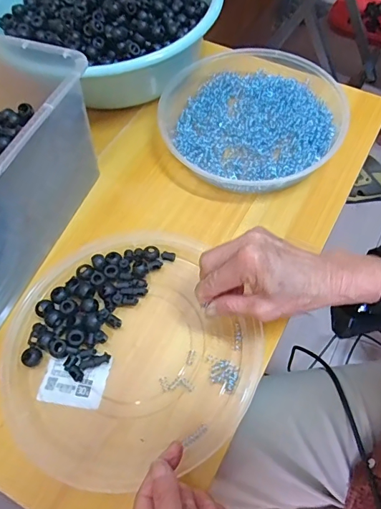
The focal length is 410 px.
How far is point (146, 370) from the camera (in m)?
0.38
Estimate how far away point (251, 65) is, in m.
0.50
